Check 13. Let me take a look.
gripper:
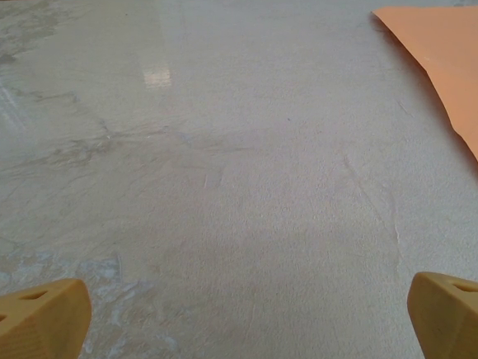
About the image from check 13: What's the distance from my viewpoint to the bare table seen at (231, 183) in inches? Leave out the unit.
8
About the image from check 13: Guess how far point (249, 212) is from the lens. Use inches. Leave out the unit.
7
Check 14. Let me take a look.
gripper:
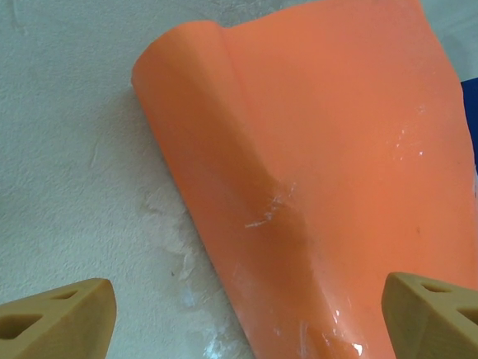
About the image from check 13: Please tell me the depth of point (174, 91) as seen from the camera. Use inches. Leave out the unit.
10
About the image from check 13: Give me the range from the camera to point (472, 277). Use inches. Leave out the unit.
6
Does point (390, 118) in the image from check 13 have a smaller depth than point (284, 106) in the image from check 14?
no
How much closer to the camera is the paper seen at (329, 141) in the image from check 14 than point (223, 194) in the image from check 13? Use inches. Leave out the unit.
3
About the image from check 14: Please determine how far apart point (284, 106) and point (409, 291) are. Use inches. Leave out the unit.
3
